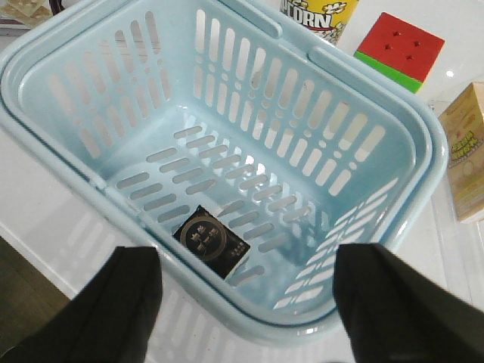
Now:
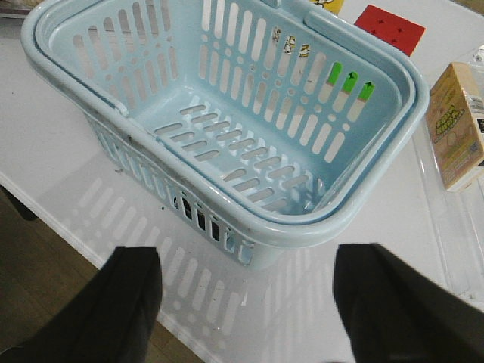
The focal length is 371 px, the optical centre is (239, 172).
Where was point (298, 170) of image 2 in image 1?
[300, 201]
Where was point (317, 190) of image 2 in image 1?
[320, 225]
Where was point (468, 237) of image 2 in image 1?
[480, 275]
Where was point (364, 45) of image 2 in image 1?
[375, 88]
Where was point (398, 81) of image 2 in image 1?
[413, 130]
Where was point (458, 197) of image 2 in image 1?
[472, 229]
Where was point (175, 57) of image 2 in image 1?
[168, 78]
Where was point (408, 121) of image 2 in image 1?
[422, 188]
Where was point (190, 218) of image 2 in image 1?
hidden
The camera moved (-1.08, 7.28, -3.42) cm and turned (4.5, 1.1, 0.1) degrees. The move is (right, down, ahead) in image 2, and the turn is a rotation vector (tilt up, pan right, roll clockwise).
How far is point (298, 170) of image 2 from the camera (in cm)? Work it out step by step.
Same point in image 1: (300, 201)
Lens distortion: small
With the camera's turn undone = (300, 201) rotated by (-4.5, -1.1, -0.1) degrees = (293, 230)
Disparity in y = 230 - 170 = 60 px
Pixels from centre = 230 - 172 = 58 px
Depth = (focal length * move down - pixels from centre * move ahead) / disparity = (371 * 7.28 - 58 * (-3.42)) / 60 = (2700.88 - (-198.36)) / 60 = 2899.24 / 60 = 48.3 cm
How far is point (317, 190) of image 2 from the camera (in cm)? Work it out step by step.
Same point in image 1: (320, 225)
Lens distortion: small
With the camera's turn undone = (320, 225) rotated by (-4.5, -1.1, -0.1) degrees = (314, 255)
Disparity in y = 255 - 190 = 65 px
Pixels from centre = 255 - 172 = 83 px
Depth = (focal length * move down - pixels from centre * move ahead) / disparity = (371 * 7.28 - 83 * (-3.42)) / 65 = (2700.88 - (-283.86)) / 65 = 2984.74 / 65 = 45.9 cm
